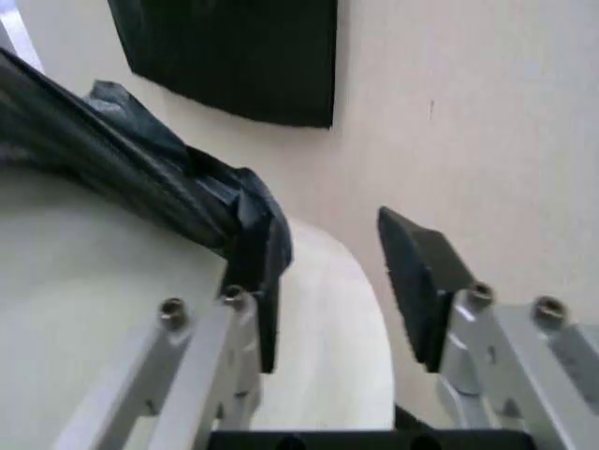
[request] Give me the depth of the point at (233, 92).
[reply] Measured from the camera, the point at (233, 92) is 34 centimeters away.
[request] From where the camera is, is the point at (483, 271) the more distant one compared to the point at (517, 158)? Answer yes or no.
[reply] Yes
[request] I'd like the distance from the camera to the point at (536, 271).
[reply] The z-distance from the camera to the point at (536, 271) is 28 centimeters.
[request] Need depth of the point at (418, 151) from the camera.
[reply] In camera coordinates, the point at (418, 151) has a depth of 29 centimeters.
[request] How far away from the viewer does the point at (297, 107) sit?
[reply] The distance between the camera and the point at (297, 107) comes out to 31 centimeters.
